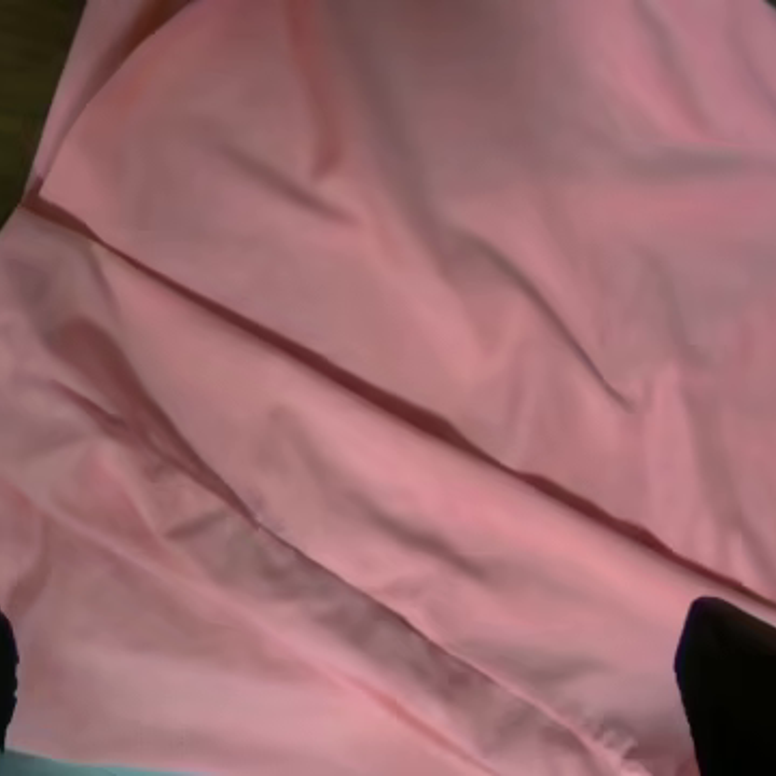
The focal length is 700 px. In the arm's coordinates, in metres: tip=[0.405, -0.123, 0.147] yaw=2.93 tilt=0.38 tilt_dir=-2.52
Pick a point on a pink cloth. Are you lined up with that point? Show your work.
Pink cloth: at (460, 354)
Going straight down, the gripper lands at: (216, 412)
Offset right in the picture ≈ 0.088 m
Offset up in the picture ≈ 0.018 m
Picture right, in the arm's axes = (cos(yaw), sin(yaw)) = (cos(2.93), sin(2.93)) = (-0.978, 0.210)
Picture up, in the arm's axes = (-sin(yaw), cos(yaw)) = (-0.210, -0.978)
Move = offset right × picture right + offset up × picture up = 0.088 × (-0.978, 0.210) + 0.018 × (-0.210, -0.978) = (-0.090, 0.001) m
Goal = tip + move = (0.405, -0.123) + (-0.090, 0.001) = (0.315, -0.122) m
Length of the move = √((-0.090)² + 0.001²) = 0.090 m
Lined up (within 0.02 m)? 0.090 ≥ 0.02, so no
